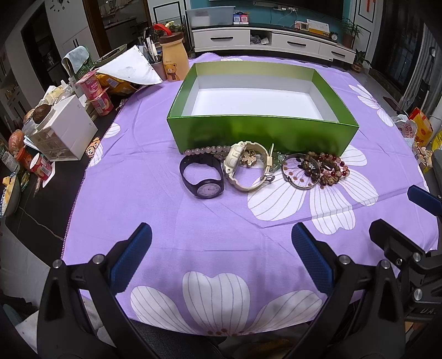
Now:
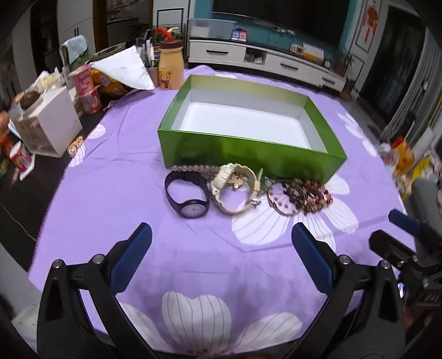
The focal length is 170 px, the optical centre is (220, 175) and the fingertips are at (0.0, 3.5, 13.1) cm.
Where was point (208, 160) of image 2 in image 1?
[221, 141]
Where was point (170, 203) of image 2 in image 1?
[187, 186]
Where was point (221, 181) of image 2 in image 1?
[233, 159]
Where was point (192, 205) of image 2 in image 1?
[207, 185]
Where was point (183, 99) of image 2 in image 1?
[191, 87]
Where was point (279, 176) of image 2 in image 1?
[293, 150]
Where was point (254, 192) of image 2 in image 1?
[267, 167]
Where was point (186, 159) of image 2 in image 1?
[199, 143]
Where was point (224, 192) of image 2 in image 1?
[239, 170]
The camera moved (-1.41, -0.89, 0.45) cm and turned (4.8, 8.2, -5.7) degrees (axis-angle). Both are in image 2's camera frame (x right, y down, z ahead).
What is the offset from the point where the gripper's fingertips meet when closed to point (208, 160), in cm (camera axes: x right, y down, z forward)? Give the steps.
In image 1: (221, 141)
Lens distortion: small
Without the rotation = (221, 141) rotated by (-4.8, -8.2, 5.7) degrees = (199, 154)
Disparity in x = 199 − 208 = -9 px, too small to triangulate
Depth by eye ≈ 23.0 cm
Right of the camera = (x − centre x) × depth ÷ focal length = (208 − 220) × 23.0 ÷ 170 = -1.6 cm
Down from the camera = (y − centre y) × depth ÷ focal length = (160 − 175) × 23.0 ÷ 170 = -2.0 cm
Offset = (right, down, depth) − fingertips = (-1.6, -2.0, 23.0) − (0.0, 3.5, 13.1) = (-1.6, -5.5, 9.9) cm
Between the fingers? no
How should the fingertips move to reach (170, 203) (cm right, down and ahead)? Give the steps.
In image 1: (187, 186)
Lens distortion: small
Without the rotation = (187, 186) rotated by (-4.8, -8.2, 5.7) degrees = (159, 196)
Disparity in x = 159 − 170 = -11 px
Pixels from centre = 159 − 220 = -61 px
Depth = (focal length × move right − pixels from centre × move ahead) ÷ disparity = (170 × (-1.41) − (-61) × 0.45) ÷ (-11) = (-239.7 − (-27.45)) ÷ (-11) = -212.25 ÷ (-11) = 19.3 cm
Right of the camera ≈ -5.9 cm
Down from the camera ≈ 3.4 cm
Offset = (right, down, depth) − fingertips = (-5.9, 3.4, 19.3) − (0.0, 3.5, 13.1) = (-5.9, -0.1, 6.2) cm
Between the fingers? no
